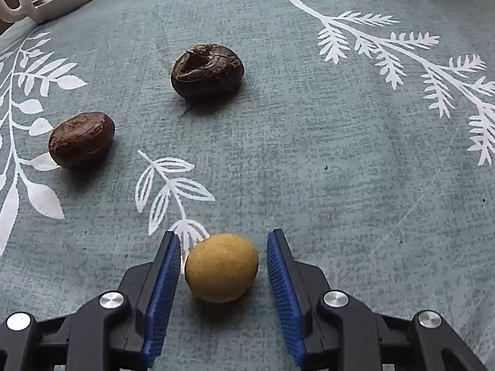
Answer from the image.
Prompt: open gripper how much for the small yellow-brown fruit at (221, 266)?
Response: The real width of the small yellow-brown fruit at (221, 266) is roughly 2.6 cm.

Prompt: What is the depth value of the small yellow-brown fruit at (221, 266)?
Response: The distance between the lens and the small yellow-brown fruit at (221, 266) is 10.6 cm.

Prompt: Tell me the distance from the camera to the dark brown fruit at (81, 140).
Response: From the viewpoint of this photo, the dark brown fruit at (81, 140) is 16.3 cm away.

